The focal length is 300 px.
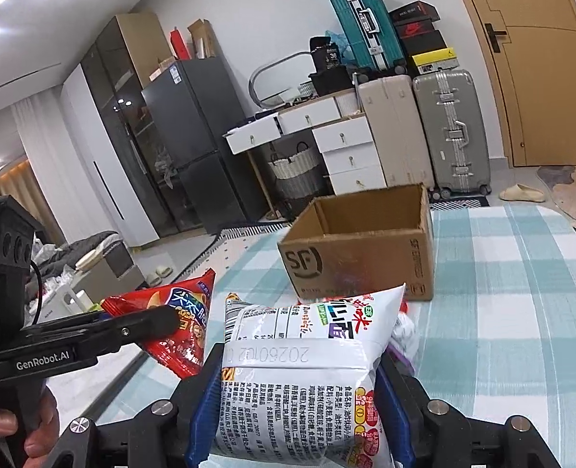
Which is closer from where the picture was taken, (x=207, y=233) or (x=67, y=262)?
(x=67, y=262)

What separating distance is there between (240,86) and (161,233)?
78.69 inches

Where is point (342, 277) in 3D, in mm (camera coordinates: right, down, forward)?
(80, 64, 427)

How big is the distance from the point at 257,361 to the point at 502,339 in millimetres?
323

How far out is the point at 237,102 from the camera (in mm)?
2556

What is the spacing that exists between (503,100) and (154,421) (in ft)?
8.319

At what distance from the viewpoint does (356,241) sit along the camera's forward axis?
15.20 inches

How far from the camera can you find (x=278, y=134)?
207.9 cm

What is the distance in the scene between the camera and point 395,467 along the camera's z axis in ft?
0.248

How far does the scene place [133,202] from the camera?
338.5cm

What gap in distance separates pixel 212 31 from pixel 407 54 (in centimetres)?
189.4

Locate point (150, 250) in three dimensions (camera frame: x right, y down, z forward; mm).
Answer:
(-1734, 160, 3461)

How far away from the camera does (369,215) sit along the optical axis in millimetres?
534

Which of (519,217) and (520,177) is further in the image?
(520,177)

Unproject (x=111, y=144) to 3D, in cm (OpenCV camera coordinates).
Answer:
(-215.5, -118.5, 306.6)

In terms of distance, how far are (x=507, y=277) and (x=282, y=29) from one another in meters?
2.583

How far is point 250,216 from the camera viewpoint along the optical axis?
2619mm

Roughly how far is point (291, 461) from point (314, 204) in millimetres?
513

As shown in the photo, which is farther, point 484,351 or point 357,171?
point 357,171

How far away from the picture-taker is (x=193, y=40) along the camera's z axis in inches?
95.87

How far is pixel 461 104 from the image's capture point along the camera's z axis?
4.651 feet

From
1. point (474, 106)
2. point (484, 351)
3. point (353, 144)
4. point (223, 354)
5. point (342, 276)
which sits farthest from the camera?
point (353, 144)

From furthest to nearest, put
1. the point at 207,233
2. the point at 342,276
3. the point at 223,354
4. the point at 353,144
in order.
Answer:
the point at 207,233, the point at 353,144, the point at 342,276, the point at 223,354
